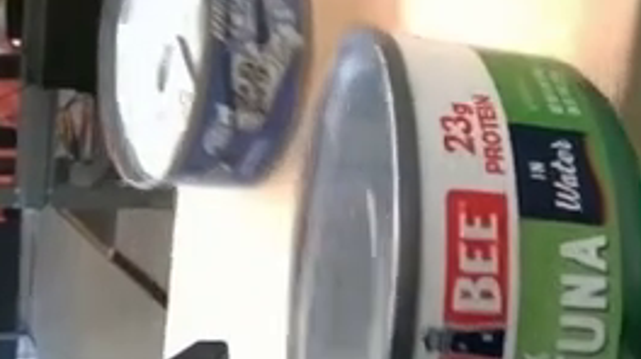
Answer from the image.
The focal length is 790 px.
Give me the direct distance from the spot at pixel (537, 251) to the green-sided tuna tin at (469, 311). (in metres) Roughly 0.011 metres.
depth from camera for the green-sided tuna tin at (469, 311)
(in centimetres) Roughly 9.0 centimetres.
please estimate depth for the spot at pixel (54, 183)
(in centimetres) Roughly 297.2 centimetres.
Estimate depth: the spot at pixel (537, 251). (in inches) Roughly 3.6 inches.
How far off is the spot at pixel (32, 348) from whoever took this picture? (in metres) Roughly 4.636 metres.
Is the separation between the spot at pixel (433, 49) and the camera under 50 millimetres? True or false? False.
